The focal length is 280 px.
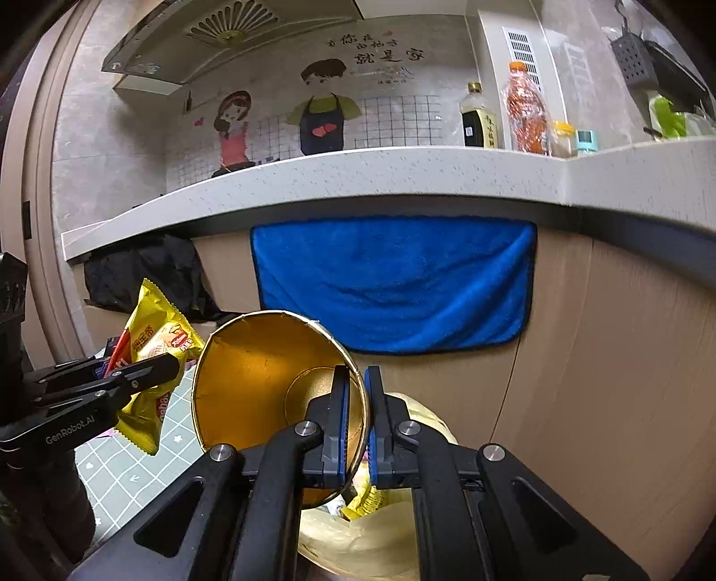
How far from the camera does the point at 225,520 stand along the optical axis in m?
0.046

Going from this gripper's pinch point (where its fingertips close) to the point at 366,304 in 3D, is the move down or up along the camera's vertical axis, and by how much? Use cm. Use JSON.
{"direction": "up", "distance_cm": 3.4}

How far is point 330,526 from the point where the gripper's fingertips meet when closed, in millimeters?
186

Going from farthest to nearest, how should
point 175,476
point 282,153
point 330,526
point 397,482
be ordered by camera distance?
1. point 282,153
2. point 175,476
3. point 330,526
4. point 397,482

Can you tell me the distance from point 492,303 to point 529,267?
0.065 m

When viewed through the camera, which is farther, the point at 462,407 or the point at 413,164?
the point at 462,407

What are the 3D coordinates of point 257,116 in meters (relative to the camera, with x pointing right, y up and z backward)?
(-0.379, 0.708, -0.820)

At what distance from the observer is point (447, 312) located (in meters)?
0.317

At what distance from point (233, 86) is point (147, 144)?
49.2 cm

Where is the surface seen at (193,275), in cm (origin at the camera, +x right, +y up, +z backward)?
(-26.3, 4.3, -38.5)

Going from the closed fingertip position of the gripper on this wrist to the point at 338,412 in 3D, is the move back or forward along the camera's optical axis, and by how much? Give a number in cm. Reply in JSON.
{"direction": "back", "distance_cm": 4.2}

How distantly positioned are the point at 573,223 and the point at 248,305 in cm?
46.0

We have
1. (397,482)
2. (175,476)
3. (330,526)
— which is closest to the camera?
(397,482)

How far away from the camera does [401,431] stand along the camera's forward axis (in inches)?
3.05

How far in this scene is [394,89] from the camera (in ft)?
2.257

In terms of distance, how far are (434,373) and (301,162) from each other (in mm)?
321

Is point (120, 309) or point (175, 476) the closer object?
point (175, 476)

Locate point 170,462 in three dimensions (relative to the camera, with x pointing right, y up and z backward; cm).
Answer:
(-24.8, -21.4, -25.7)

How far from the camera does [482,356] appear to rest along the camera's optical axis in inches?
13.22

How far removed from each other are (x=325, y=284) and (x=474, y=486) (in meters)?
0.303

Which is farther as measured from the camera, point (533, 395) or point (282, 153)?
point (282, 153)

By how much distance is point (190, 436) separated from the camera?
1.017ft

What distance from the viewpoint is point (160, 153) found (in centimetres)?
92.9

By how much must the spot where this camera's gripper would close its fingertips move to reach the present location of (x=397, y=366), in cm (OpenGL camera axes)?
(5.5, -5.2, -24.2)

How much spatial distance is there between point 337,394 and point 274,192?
28.3cm

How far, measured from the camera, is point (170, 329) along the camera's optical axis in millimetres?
169

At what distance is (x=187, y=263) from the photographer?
379 mm
